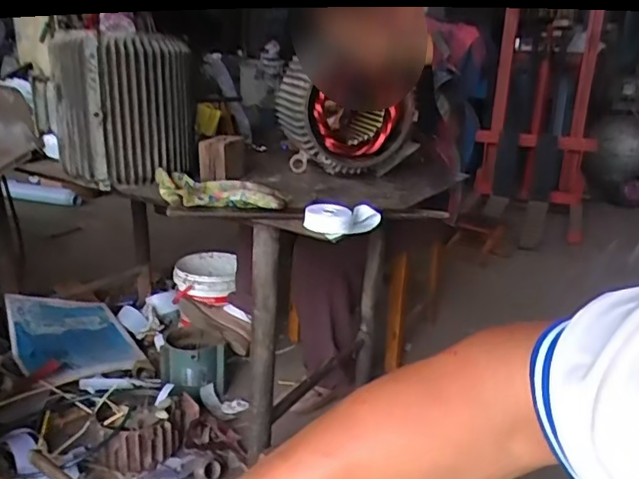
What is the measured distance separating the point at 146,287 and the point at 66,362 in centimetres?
47.9

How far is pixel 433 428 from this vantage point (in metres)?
0.351

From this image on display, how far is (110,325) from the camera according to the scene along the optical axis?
5.874ft

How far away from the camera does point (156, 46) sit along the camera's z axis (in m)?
1.093

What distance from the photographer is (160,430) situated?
127.9 cm

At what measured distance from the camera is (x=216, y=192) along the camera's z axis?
0.952 m

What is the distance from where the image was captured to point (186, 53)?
112.4cm

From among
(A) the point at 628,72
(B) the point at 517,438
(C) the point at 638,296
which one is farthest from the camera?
(A) the point at 628,72

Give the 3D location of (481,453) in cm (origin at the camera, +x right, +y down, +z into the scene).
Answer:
(10.1, 13.4, 35.2)

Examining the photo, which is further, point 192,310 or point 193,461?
point 192,310

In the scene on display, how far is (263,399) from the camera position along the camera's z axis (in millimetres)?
1109

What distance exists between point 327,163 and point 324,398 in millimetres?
667

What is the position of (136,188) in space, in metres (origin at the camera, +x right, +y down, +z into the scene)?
(-0.364, -0.102, 1.117)

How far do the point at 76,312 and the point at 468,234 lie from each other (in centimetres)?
148.7

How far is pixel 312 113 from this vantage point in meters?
1.169

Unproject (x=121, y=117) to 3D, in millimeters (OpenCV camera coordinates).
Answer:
(-379, -233, 1076)

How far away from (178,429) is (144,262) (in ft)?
2.732

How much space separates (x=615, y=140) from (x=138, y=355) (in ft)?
6.476

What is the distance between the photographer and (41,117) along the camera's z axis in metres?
1.146

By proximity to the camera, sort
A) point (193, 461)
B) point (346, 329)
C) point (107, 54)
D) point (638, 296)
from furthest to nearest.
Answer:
point (346, 329) → point (193, 461) → point (107, 54) → point (638, 296)

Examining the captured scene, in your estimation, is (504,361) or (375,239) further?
(375,239)

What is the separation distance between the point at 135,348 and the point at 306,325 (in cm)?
58.6
